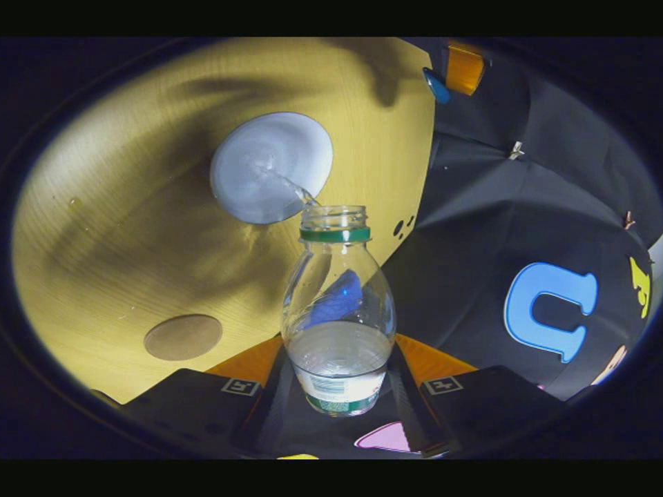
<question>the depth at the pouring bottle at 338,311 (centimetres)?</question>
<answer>9.6</answer>
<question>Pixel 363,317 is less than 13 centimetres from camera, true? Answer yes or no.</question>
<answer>Yes.</answer>
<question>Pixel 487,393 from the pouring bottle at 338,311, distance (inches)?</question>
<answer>3.0</answer>
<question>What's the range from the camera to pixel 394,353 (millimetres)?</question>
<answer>107</answer>
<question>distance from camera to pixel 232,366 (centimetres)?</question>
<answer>8.8</answer>
